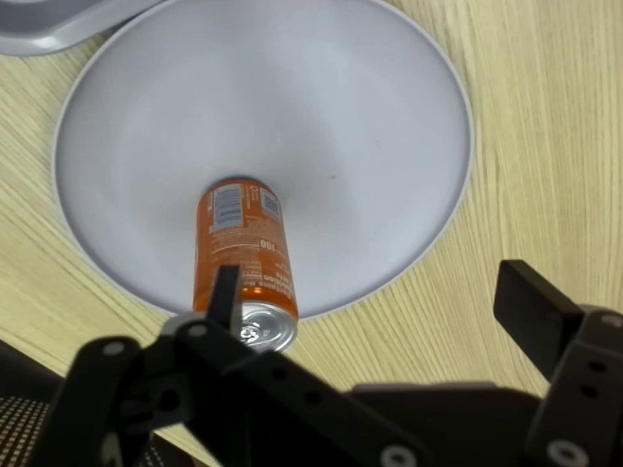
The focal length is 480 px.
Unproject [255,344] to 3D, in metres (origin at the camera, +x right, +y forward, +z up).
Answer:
(-0.030, 0.254, -0.059)

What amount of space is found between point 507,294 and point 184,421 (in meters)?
0.108

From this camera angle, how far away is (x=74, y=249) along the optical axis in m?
0.324

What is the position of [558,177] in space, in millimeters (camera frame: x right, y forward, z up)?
(182, 367, 42)

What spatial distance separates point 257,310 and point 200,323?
122mm

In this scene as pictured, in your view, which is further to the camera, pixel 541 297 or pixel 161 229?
pixel 161 229

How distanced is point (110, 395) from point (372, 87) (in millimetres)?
238

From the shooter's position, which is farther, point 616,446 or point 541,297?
point 541,297

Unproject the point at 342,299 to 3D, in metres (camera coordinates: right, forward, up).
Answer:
(0.026, 0.397, -0.055)

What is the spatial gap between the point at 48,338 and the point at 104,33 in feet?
0.856

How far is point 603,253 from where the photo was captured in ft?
1.440

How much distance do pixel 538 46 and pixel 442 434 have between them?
0.897ft

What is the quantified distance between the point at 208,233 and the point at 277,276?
0.171 feet

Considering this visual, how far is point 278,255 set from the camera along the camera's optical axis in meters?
0.264

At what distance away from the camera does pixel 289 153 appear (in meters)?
0.303

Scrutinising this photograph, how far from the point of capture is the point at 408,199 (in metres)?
0.345

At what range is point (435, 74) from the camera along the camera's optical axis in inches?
11.00

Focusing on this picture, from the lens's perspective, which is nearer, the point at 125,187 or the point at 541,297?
the point at 541,297

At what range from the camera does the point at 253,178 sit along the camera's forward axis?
0.309m

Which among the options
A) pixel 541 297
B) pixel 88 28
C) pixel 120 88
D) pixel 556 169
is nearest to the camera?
pixel 541 297

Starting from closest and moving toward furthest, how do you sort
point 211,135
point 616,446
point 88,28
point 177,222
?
point 616,446 → point 88,28 → point 211,135 → point 177,222

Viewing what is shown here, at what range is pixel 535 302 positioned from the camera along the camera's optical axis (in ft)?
0.466

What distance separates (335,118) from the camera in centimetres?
29.3
